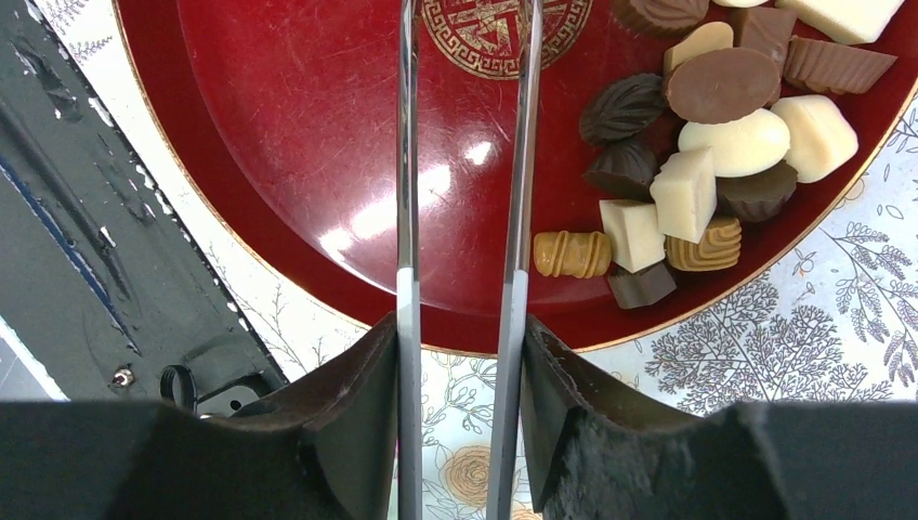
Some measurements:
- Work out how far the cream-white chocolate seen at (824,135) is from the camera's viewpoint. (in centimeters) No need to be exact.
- 17 centimeters.
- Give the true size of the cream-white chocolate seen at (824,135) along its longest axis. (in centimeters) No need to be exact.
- 3 centimeters.
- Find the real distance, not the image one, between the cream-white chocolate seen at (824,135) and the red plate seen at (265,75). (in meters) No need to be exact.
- 0.22 meters.
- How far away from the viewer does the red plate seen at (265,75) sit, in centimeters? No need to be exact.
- 20 centimeters.
